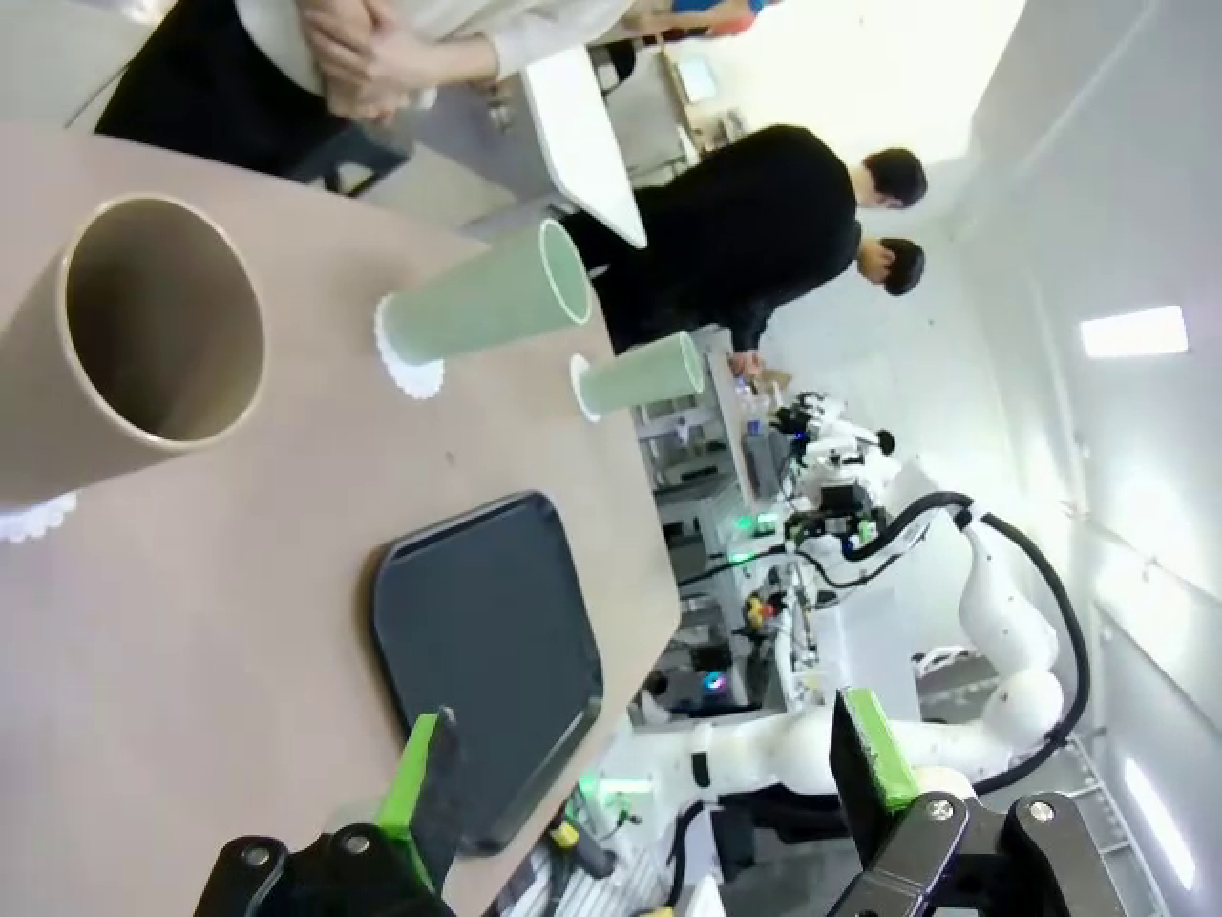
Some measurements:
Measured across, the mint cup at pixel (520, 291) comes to 7.3 cm.
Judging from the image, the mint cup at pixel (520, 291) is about 17.7 cm long.
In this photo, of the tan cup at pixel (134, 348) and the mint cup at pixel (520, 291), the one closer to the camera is the tan cup.
